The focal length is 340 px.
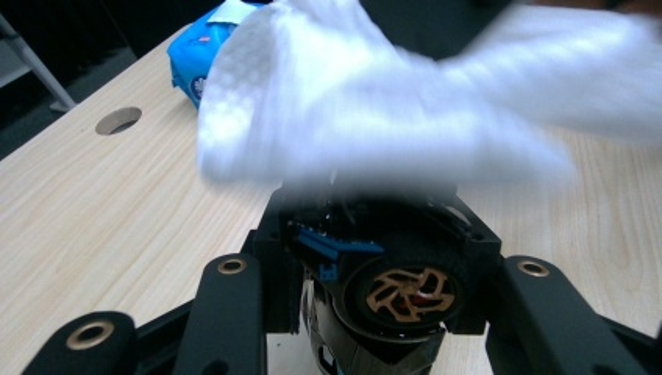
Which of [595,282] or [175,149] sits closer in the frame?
[595,282]

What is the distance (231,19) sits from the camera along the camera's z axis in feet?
1.03

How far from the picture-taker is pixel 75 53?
2.21 meters

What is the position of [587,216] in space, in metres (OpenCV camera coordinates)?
(0.164, 0.018, 0.215)

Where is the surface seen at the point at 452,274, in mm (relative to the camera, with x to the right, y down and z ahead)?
(25, 18, 71)

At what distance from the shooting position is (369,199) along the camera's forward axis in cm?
7.8

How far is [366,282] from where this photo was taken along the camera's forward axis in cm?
7.2

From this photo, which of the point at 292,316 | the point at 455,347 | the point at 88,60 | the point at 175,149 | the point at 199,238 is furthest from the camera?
the point at 88,60

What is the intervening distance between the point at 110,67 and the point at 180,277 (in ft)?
8.30

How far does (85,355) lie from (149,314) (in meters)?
0.18

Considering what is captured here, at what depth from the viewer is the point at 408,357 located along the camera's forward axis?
82 millimetres

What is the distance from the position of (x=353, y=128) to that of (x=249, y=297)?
3.6 cm

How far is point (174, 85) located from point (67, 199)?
0.460 feet

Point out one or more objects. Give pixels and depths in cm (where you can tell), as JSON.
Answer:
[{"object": "small black toy car", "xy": [395, 294], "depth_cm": 7.4}, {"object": "wipe", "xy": [406, 100]}]

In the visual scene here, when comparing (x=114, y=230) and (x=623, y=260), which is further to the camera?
(x=114, y=230)

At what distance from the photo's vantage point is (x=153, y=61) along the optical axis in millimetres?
457

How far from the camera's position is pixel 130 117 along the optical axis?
37.0 centimetres

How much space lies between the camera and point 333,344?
86 millimetres
